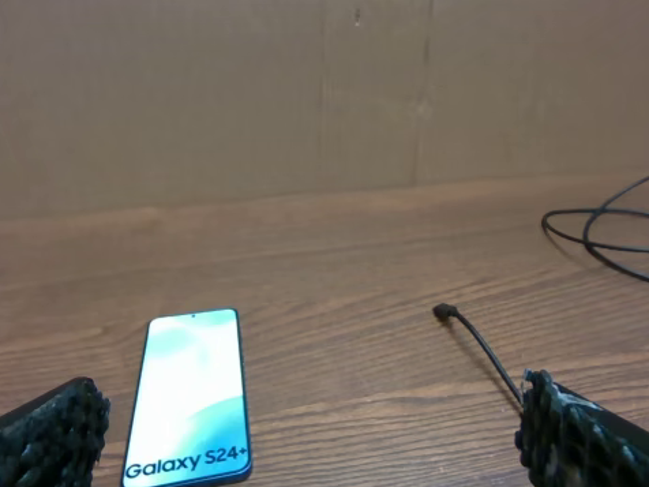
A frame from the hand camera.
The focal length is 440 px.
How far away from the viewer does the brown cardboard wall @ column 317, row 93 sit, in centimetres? In camera coordinates, the brown cardboard wall @ column 317, row 93 has a depth of 59 cm.
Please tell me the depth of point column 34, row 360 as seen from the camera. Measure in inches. In this image, the depth of point column 34, row 360 is roughly 14 in.
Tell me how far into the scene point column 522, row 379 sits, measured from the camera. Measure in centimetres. The camera is separated from point column 522, row 379 by 33 cm.
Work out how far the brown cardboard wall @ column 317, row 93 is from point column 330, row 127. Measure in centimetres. A string stretched from the brown cardboard wall @ column 317, row 93 to point column 330, row 127 would measure 5 cm.
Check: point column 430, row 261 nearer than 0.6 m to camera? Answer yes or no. Yes.
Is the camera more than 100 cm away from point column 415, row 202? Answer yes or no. No.
